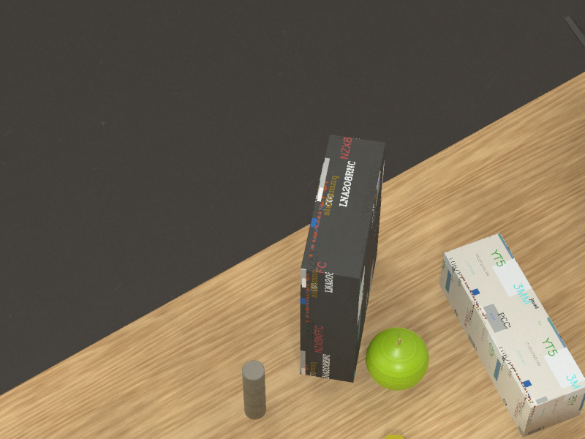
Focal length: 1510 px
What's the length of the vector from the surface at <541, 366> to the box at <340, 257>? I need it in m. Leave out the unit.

0.26

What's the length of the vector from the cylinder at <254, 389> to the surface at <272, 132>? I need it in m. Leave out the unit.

1.19

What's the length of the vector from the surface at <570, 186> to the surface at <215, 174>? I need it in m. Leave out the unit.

0.98

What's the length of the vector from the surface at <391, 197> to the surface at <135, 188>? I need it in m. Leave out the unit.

0.94

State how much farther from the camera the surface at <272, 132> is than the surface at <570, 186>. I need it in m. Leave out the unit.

0.92

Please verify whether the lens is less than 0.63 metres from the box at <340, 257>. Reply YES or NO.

NO

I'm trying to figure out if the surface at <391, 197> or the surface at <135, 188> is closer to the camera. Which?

surface at <391, 197>

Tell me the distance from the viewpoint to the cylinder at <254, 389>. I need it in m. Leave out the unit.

1.54

